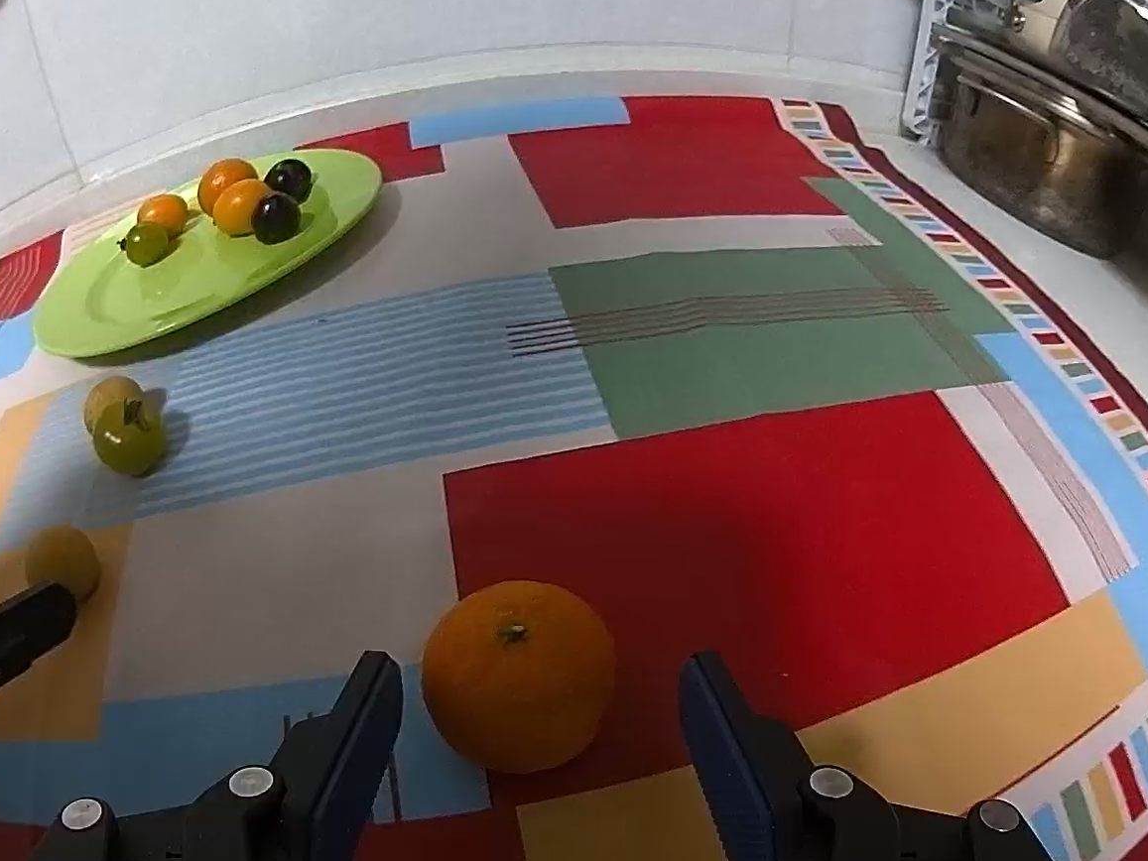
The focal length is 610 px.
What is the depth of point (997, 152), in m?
0.31
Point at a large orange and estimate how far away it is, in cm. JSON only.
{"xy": [519, 676], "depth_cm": 11.0}
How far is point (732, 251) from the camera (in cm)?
26.3
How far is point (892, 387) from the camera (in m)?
0.20
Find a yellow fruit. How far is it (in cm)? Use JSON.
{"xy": [63, 561], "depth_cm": 14.7}
